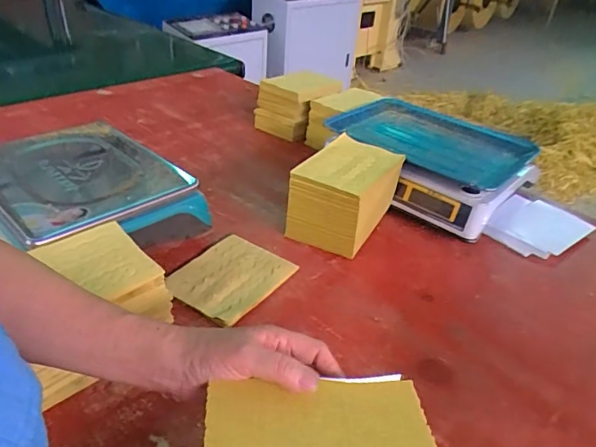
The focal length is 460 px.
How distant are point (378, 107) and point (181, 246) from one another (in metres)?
0.52

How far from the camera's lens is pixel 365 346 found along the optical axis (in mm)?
555

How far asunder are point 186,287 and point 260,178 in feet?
1.07

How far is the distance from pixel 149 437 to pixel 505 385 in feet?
1.26

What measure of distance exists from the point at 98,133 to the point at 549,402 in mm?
717

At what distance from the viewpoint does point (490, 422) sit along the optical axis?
477mm

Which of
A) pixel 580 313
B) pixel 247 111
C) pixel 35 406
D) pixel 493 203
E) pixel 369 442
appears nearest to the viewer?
pixel 35 406

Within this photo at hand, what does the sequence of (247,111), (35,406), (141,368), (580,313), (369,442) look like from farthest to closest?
1. (247,111)
2. (580,313)
3. (141,368)
4. (369,442)
5. (35,406)

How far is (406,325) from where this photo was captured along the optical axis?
590 millimetres

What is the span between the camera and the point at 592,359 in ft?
1.83

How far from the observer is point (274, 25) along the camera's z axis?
2388 mm

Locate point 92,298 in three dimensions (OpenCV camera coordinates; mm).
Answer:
(-170, 62, 380)

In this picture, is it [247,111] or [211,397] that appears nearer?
[211,397]

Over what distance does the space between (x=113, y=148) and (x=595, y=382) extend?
708mm

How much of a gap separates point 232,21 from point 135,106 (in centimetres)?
127.9

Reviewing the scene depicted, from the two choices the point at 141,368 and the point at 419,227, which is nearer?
the point at 141,368

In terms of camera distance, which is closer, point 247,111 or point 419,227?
point 419,227

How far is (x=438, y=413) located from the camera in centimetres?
48.9

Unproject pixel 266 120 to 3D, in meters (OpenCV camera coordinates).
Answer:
(-0.071, -0.234, 1.042)

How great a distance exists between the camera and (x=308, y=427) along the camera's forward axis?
330 millimetres

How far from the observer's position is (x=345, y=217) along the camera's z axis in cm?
65.2

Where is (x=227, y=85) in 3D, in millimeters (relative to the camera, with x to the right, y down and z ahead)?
(-191, -374, 1241)

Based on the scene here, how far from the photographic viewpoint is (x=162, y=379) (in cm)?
36.6
